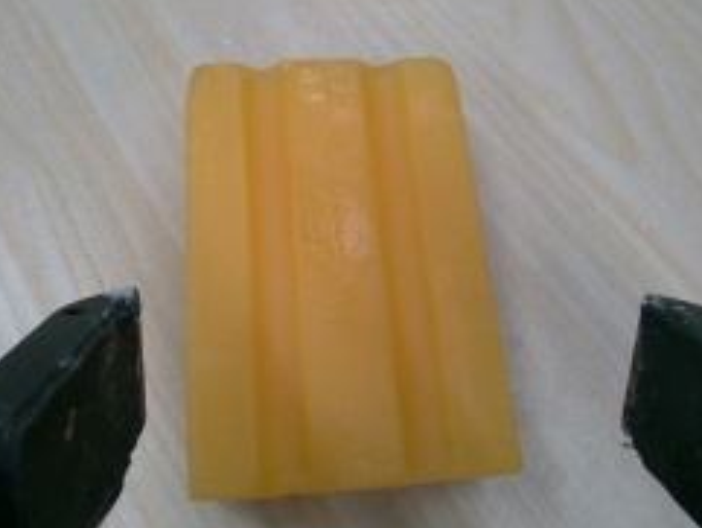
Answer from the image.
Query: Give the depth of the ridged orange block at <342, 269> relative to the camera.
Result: 0.147 m.
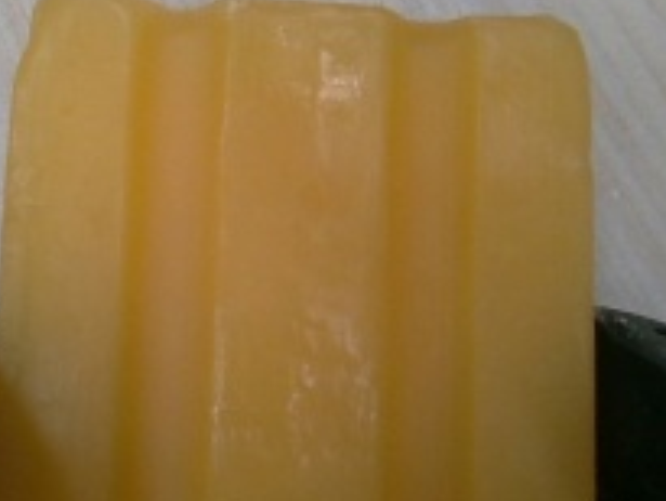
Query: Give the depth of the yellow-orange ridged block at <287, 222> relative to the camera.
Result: 0.071 m.
